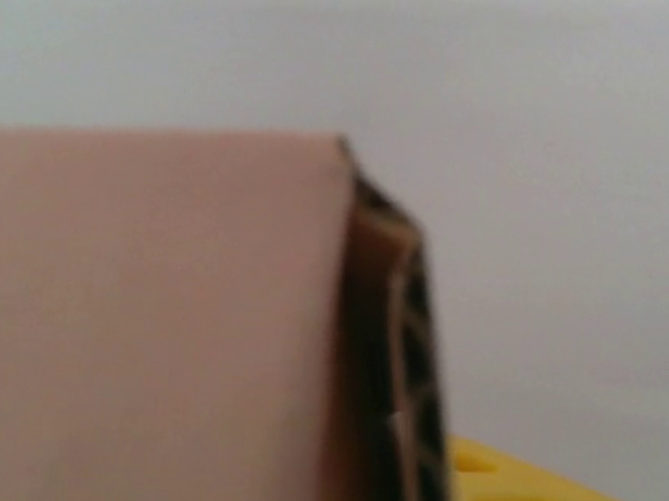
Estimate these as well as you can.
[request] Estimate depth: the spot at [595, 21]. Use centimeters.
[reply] approx. 25.4 cm
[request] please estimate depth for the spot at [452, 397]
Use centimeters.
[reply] approx. 21.2 cm
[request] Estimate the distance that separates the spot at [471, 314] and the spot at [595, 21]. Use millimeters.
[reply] approx. 142 mm
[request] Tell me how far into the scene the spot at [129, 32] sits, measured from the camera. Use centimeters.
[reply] approx. 29.2 cm
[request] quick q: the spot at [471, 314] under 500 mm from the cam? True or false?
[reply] true
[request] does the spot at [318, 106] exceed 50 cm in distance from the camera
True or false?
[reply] false
